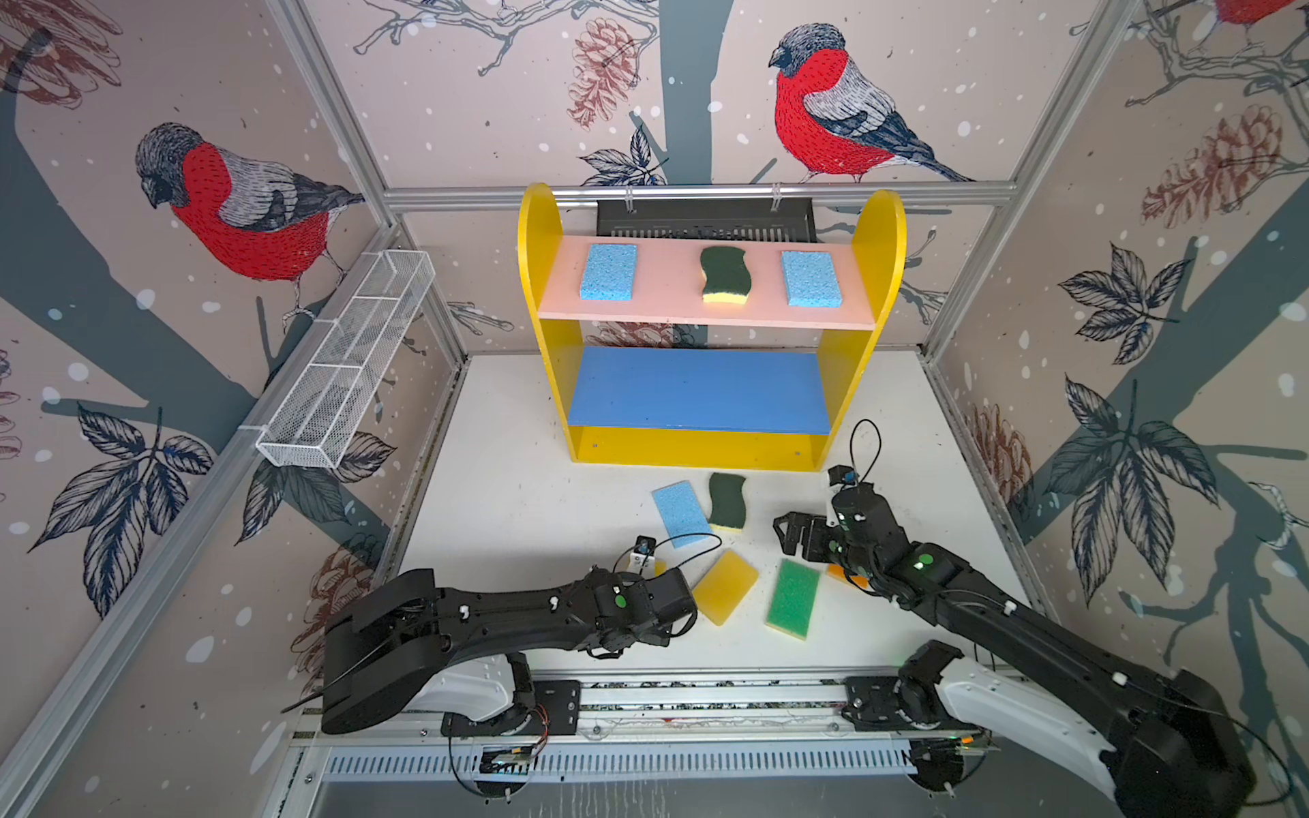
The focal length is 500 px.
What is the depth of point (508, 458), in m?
1.041
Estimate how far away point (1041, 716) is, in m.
0.526
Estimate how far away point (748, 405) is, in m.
0.941
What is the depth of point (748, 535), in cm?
92.4
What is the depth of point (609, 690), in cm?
77.2
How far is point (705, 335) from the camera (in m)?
1.253
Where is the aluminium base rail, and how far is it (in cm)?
(594, 704), 76.2 cm
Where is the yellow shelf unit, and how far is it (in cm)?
(726, 405), 95.0 cm
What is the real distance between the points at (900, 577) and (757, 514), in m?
0.380
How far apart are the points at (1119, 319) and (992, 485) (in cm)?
43.8
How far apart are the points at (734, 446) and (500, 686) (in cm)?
60.1
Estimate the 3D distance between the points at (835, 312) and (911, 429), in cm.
50.0
